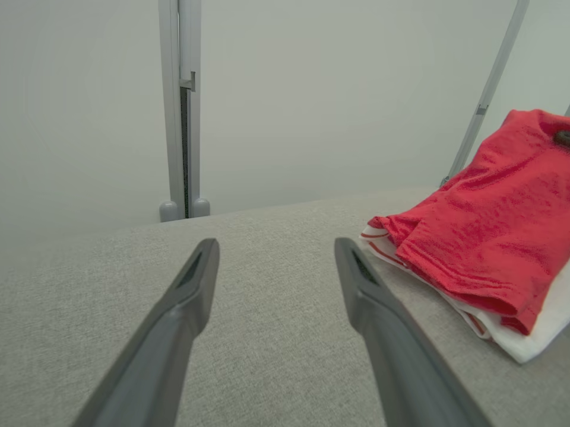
What's the z-distance of the spot at (285, 304) from the camera? -> As far as I can tell, the spot at (285, 304) is 22.4 cm from the camera.
I need to know: is the spot at (220, 300) nearer the camera than the slanted metal strut at (487, 88) is? (yes/no) -> yes
Which is nearer to us in this shot, the garment at (508, 207) or the spot at (402, 20)? -> Looking at the garment at (508, 207) and the spot at (402, 20), the camera sits closer to the garment at (508, 207).
